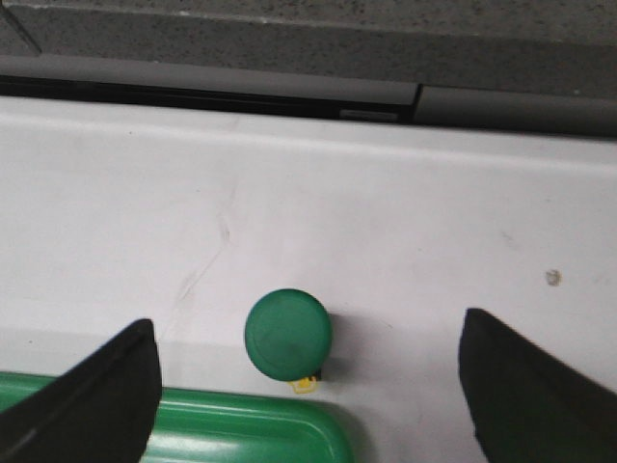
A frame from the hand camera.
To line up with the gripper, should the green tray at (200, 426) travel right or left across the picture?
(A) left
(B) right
B

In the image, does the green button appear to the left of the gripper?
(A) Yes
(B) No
A

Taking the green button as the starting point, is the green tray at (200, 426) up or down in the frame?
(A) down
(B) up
A

